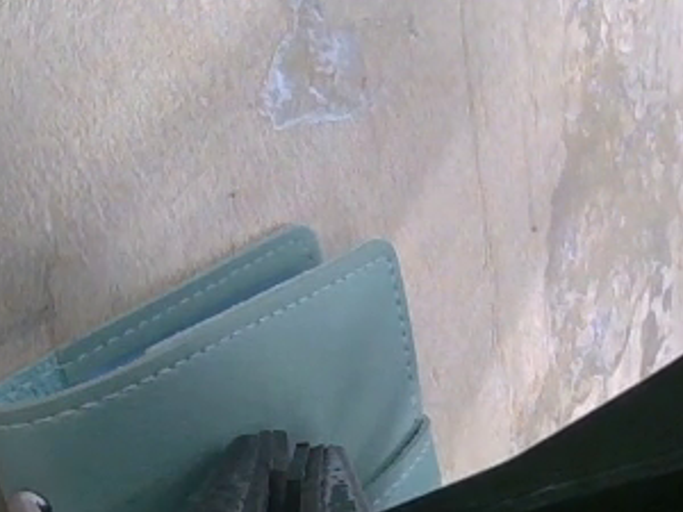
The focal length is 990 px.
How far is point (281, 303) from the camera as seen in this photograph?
0.519 feet

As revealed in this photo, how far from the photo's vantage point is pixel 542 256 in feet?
0.844

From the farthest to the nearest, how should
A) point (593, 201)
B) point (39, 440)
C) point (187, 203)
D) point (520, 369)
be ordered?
1. point (593, 201)
2. point (520, 369)
3. point (187, 203)
4. point (39, 440)

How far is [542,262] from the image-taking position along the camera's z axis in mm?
257

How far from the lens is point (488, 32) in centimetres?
23.4

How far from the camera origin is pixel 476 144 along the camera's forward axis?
0.761 feet

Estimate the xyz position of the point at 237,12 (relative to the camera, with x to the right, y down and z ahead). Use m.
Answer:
(-0.018, -0.042, 0.173)

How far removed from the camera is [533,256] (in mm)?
253

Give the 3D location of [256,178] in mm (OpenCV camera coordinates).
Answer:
(-15, -14, 178)

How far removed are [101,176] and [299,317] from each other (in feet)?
0.126

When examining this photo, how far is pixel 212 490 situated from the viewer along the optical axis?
115 millimetres

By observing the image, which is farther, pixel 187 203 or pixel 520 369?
pixel 520 369

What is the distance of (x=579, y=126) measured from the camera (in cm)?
27.0

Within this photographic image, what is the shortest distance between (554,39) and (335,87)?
90mm

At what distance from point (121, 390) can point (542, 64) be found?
0.159 metres

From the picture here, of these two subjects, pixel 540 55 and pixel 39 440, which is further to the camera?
pixel 540 55

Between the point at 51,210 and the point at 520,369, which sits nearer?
the point at 51,210

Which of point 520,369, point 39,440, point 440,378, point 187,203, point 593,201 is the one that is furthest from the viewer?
point 593,201

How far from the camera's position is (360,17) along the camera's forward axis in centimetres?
19.9

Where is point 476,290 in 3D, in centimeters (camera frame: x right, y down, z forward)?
(3.2, 0.8, 23.3)

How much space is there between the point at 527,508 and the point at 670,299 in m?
0.215

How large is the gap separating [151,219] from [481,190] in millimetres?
98
